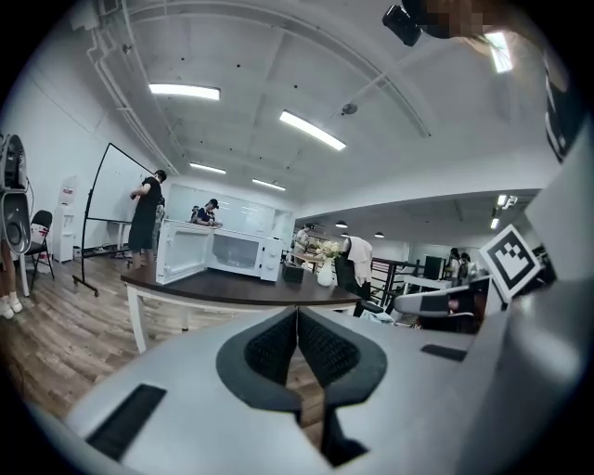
### Which has the lower depth value, point [271, 164] or the microwave at [233, 253]? Reply in plain English.
The microwave at [233, 253] is closer.

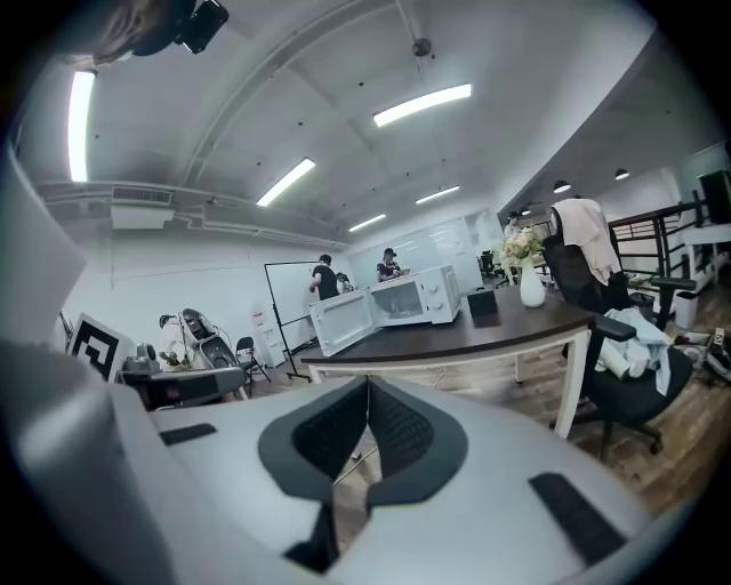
### Which has the lower depth value, point [213, 285] or the microwave at [418, 297]? Reply in plain English.
The microwave at [418, 297] is closer.

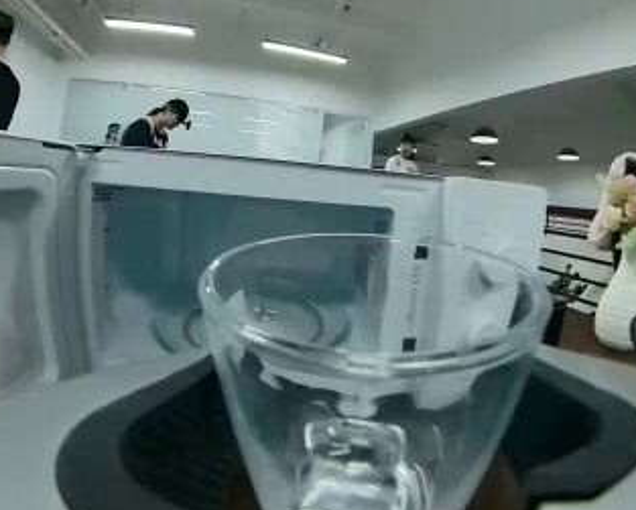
### Which has the lower depth value, point [545, 27] or point [326, 3]? Reply in plain English.
Point [545, 27] is closer.

